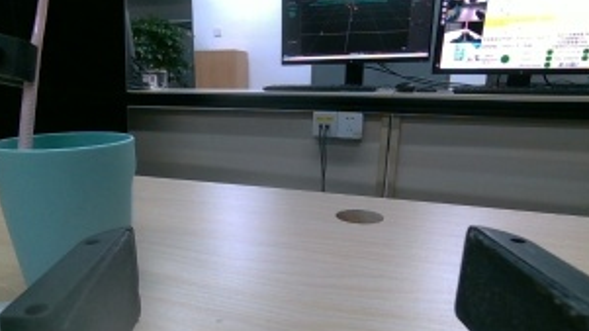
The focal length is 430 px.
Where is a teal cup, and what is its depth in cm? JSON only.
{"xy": [65, 179], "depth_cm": 23.4}
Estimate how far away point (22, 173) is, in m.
0.231
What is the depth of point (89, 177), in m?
0.240
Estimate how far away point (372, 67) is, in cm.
173.9
